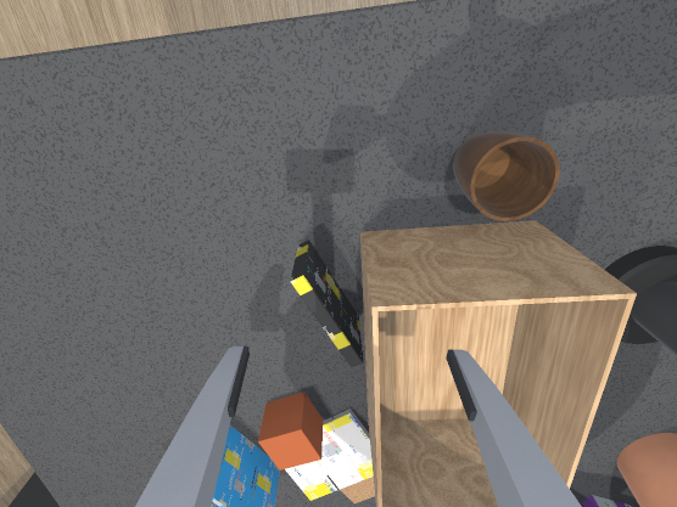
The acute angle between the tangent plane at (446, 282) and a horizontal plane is 90 degrees.
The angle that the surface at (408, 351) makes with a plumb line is 90 degrees.
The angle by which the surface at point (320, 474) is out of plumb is 80 degrees.
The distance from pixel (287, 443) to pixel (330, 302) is 169 millimeters.
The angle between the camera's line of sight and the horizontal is 64 degrees.
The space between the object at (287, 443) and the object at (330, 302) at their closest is 103 millimeters.
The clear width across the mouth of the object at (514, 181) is 48 millimeters.
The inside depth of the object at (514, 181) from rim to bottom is 54 millimeters.
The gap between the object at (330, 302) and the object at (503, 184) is 122 millimeters.
